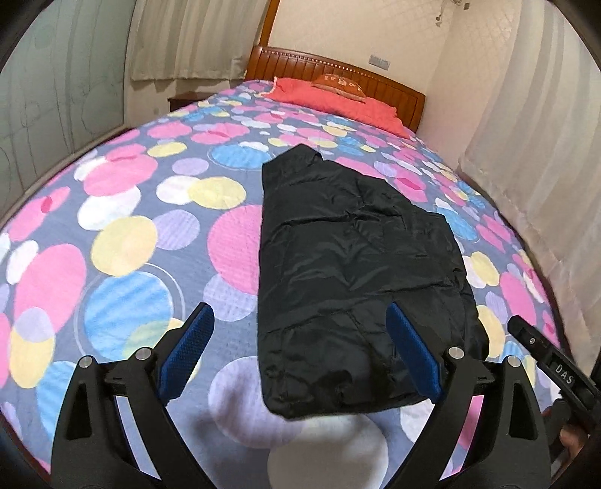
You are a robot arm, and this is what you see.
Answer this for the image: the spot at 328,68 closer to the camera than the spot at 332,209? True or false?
False.
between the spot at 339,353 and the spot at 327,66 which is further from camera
The spot at 327,66.
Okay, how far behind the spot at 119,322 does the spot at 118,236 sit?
0.072 m.
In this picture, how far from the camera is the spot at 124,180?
0.328 m.
